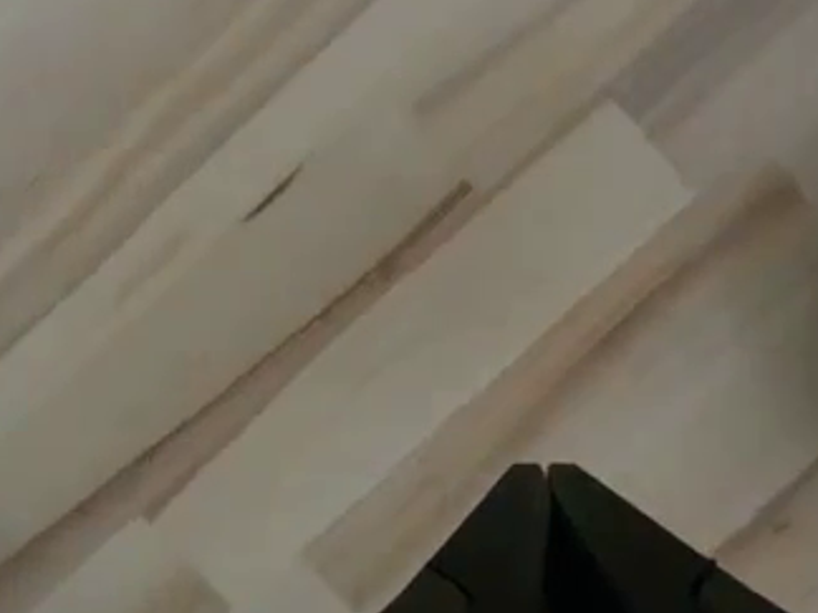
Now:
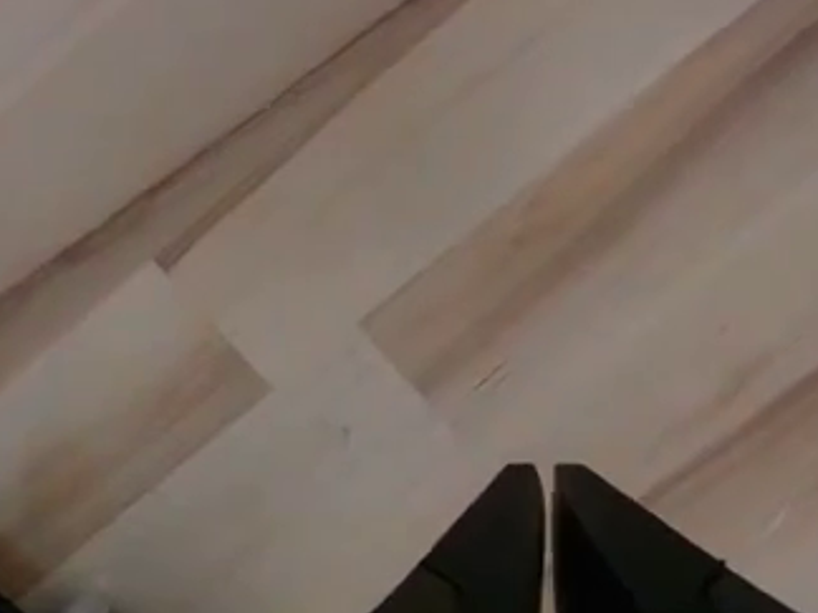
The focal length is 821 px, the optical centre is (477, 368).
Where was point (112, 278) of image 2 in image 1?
[110, 527]
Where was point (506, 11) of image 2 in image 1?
[396, 315]
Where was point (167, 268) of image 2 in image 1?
[151, 519]
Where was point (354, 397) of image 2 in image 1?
out of view
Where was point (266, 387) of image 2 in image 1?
[228, 606]
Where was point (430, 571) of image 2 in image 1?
on the gripper
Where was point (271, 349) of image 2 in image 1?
[232, 577]
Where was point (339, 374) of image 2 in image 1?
[286, 595]
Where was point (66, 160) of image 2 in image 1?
[77, 442]
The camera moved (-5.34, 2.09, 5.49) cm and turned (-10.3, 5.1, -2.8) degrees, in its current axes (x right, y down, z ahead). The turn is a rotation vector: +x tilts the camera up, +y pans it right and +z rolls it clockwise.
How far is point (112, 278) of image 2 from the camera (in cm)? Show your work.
Same point in image 1: (110, 527)
Lens distortion: small
With the camera's turn undone = (110, 527) rotated by (10.3, -5.1, 2.8) degrees = (21, 361)
Disparity in x = 21 - 112 = -91 px
Pixels from centre = 21 - 477 = -456 px
Depth = (focal length × move right - pixels from centre × move ahead) / disparity = (821 × (-5.34) - (-456) × 5.49) / (-91) = (-4384.14 - (-2503.44)) / (-91) = -1880.7 / (-91) = 20.7 cm
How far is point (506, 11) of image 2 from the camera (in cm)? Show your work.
Same point in image 1: (396, 315)
Lens distortion: small
With the camera's turn undone = (396, 315) rotated by (10.3, -5.1, 2.8) degrees = (324, 156)
Disparity in x = 324 - 506 = -182 px
Pixels from centre = 324 - 477 = -153 px
Depth = (focal length × move right - pixels from centre × move ahead) / disparity = (821 × (-5.34) - (-153) × 5.49) / (-182) = (-4384.14 - (-839.97)) / (-182) = -3544.17 / (-182) = 19.5 cm
